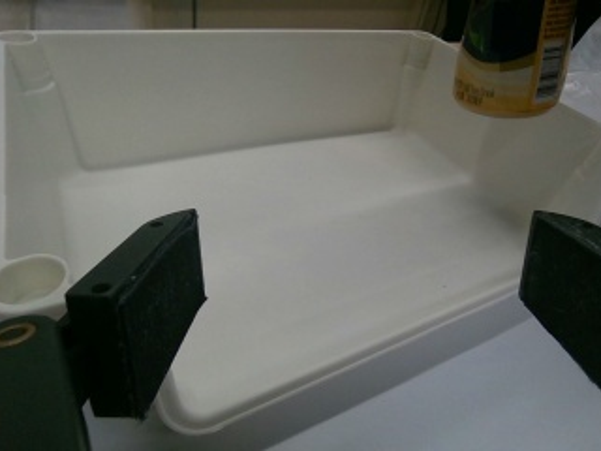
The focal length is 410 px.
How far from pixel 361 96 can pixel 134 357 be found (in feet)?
0.997

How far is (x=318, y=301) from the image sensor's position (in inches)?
8.40

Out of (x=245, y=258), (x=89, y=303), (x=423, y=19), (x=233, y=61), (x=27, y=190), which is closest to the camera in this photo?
(x=89, y=303)

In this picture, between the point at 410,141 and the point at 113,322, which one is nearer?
the point at 113,322

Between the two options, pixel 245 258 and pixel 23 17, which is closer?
pixel 245 258

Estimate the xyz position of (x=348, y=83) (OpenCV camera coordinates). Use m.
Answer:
(0.038, -0.113, 0.322)

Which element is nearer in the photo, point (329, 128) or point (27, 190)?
point (27, 190)

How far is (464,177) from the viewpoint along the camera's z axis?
313 mm

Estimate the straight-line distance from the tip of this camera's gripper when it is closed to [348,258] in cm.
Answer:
12.7

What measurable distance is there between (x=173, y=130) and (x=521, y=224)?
0.814ft

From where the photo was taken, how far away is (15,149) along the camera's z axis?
0.162m

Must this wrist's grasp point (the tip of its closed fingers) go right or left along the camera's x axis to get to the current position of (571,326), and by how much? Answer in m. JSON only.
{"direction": "right", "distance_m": 0.041}

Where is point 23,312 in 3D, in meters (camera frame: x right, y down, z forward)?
(-0.063, 0.020, 0.096)

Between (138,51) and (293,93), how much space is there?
109mm

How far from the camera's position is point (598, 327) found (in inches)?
2.92

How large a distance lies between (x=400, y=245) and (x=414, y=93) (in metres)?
0.161

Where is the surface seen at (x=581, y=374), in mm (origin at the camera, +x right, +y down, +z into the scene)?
(141, 75, 195)

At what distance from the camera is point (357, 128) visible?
350 millimetres

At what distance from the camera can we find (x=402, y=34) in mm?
320

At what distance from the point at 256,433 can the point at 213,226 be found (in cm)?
12.2

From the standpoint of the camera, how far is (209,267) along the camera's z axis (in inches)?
8.73

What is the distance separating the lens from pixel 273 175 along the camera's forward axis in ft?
0.960

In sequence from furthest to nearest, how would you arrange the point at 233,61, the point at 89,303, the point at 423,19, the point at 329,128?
the point at 423,19, the point at 329,128, the point at 233,61, the point at 89,303

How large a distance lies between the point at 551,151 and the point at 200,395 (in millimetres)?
249

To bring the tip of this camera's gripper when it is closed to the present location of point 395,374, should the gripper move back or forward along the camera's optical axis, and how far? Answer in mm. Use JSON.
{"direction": "forward", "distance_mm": 74}

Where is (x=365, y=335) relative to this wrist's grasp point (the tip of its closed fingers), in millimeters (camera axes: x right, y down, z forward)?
(17, 47, 87)

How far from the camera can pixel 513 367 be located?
0.196 m
